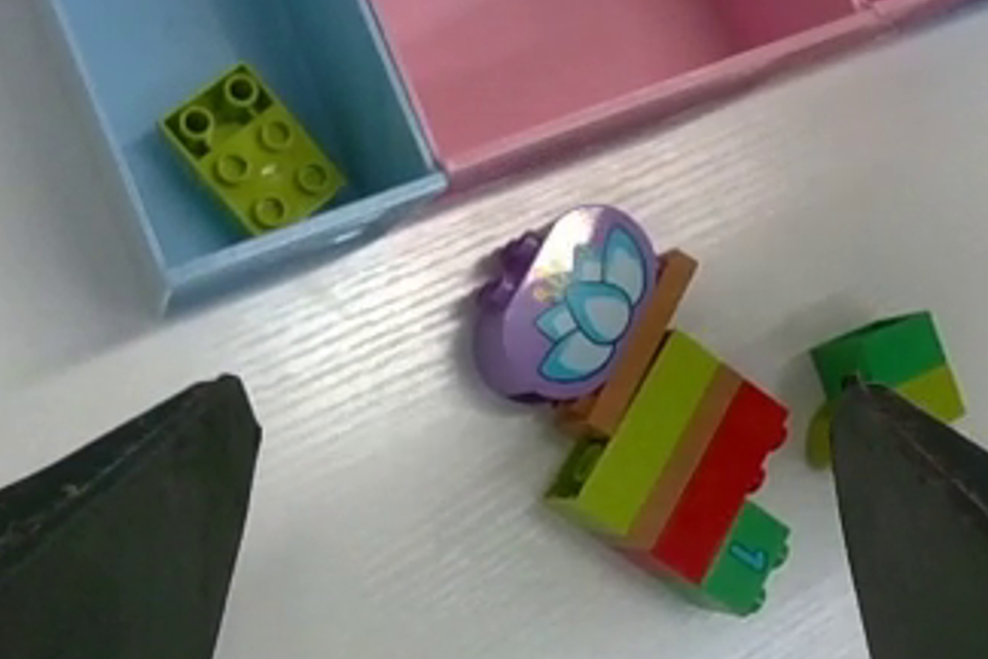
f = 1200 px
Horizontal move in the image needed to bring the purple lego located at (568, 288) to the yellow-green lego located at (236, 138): left.
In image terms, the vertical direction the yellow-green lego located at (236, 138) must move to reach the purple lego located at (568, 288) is down.
